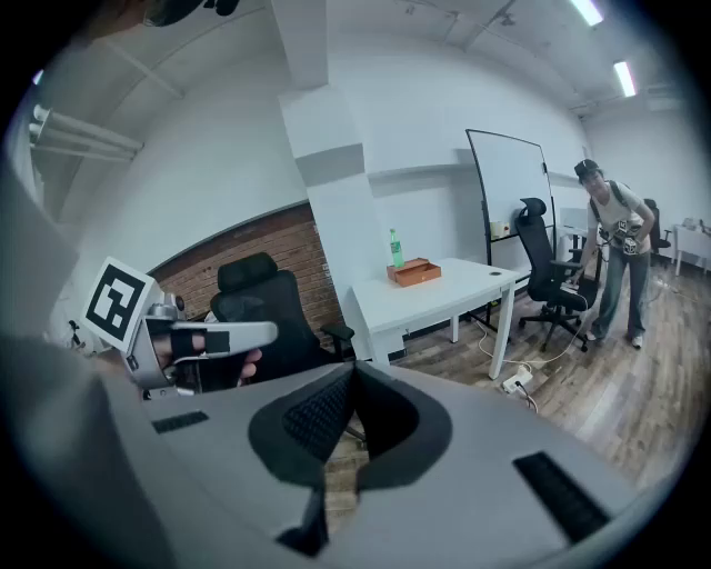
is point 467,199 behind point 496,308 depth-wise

Nope

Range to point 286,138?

93 cm

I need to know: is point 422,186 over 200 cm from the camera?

Nope

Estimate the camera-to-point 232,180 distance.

96 cm

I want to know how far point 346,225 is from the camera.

107 cm

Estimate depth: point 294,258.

129 cm

